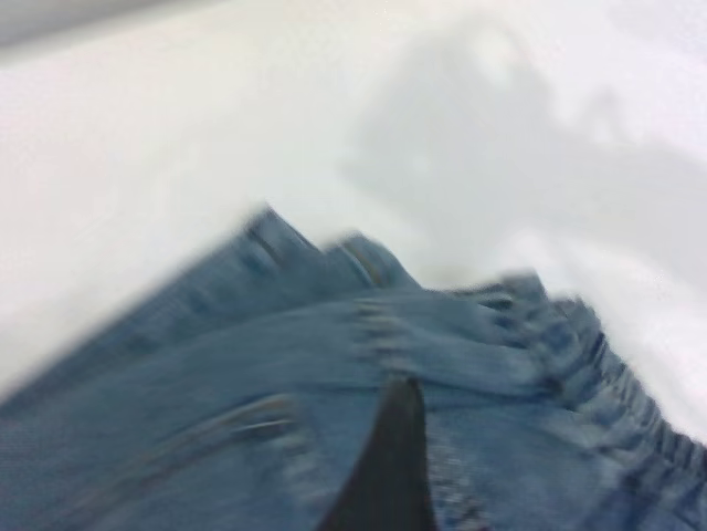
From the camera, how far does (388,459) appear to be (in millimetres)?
96

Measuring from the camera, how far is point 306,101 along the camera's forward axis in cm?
30.1

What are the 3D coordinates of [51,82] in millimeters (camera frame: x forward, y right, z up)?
(282, -128, 79)

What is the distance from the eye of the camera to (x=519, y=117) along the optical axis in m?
0.321

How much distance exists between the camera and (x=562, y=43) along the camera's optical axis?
1.151 ft

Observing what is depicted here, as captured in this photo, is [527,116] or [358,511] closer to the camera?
[358,511]

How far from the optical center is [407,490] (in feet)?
0.294

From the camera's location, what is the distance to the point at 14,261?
9.57 inches

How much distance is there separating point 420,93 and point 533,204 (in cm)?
7.3

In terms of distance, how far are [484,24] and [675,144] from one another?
112 millimetres

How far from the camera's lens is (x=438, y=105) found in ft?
1.030

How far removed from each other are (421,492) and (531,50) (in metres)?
0.301

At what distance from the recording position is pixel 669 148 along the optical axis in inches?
13.18

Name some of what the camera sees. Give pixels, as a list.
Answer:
- denim (221, 441)
- ruched waistband (624, 392)

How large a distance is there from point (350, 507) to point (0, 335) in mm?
187

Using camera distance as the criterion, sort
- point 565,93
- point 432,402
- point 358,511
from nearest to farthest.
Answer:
point 358,511 < point 432,402 < point 565,93

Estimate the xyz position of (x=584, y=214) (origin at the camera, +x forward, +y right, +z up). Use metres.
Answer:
(0.304, 0.100, 0.027)

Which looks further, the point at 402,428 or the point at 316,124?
the point at 316,124
